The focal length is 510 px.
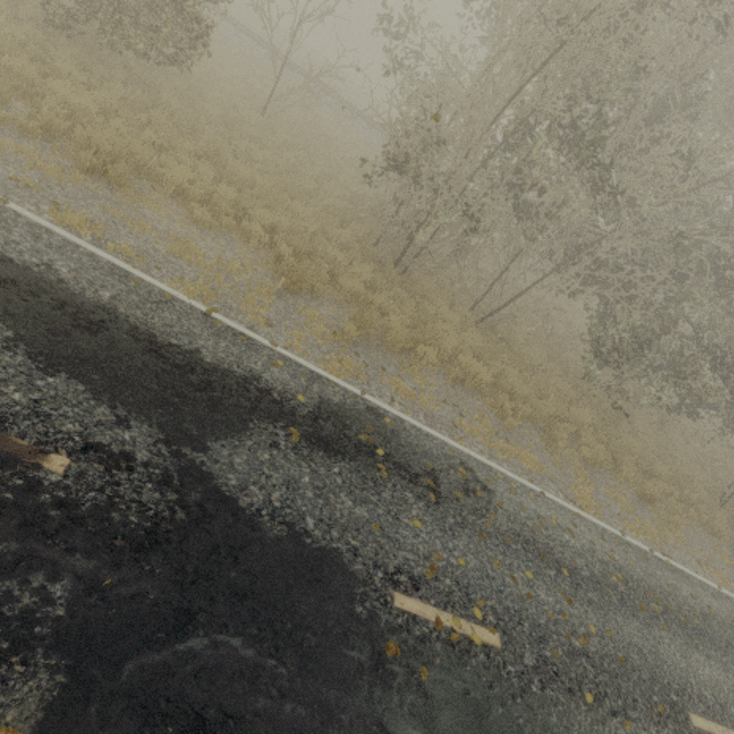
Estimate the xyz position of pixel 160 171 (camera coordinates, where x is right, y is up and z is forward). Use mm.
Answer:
(-4055, 3828, 10290)

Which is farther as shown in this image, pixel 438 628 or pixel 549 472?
pixel 549 472

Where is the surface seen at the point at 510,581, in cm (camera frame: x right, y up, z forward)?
(196, -293, 672)

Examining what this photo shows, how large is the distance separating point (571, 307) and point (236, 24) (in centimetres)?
2214

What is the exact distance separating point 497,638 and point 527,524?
2.67 m

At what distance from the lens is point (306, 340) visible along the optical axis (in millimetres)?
8824

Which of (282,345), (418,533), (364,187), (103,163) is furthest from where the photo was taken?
(364,187)

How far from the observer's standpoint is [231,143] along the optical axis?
46.7 feet

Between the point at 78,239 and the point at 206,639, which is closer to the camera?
the point at 206,639

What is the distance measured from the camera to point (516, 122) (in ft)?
37.3

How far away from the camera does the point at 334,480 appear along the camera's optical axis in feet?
20.6

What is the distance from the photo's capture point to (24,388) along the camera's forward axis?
4810mm

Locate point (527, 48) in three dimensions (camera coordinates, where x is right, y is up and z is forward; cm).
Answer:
(341, 670, 1095)

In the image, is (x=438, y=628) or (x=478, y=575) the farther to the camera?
(x=478, y=575)

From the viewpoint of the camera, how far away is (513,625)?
609cm

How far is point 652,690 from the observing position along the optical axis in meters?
6.67

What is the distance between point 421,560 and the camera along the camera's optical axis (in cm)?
605

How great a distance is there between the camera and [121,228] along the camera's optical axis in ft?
27.1

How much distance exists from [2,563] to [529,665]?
5416mm

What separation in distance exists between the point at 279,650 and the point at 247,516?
1.33 metres

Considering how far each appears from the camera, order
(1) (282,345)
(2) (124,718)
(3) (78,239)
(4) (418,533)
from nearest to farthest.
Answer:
(2) (124,718) < (4) (418,533) < (3) (78,239) < (1) (282,345)

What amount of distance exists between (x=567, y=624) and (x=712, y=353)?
9.78 meters

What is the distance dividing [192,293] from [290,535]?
4.22m
